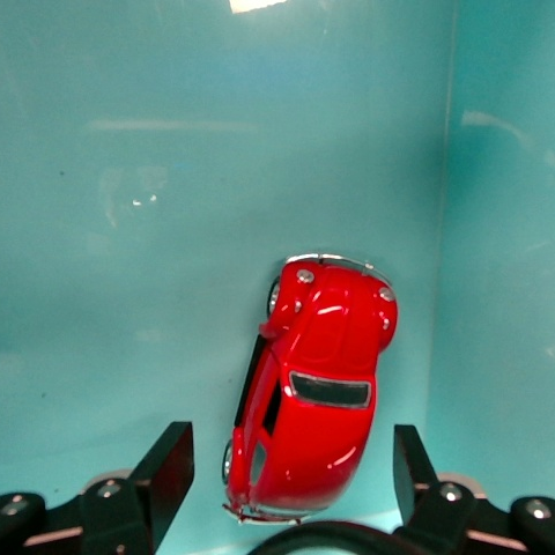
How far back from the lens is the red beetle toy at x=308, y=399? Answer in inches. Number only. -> 6.1
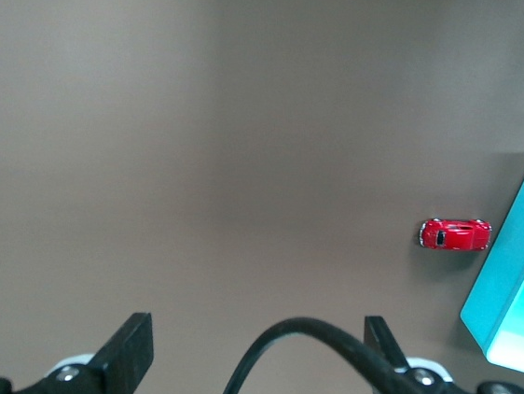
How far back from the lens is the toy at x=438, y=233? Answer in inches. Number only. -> 20.6
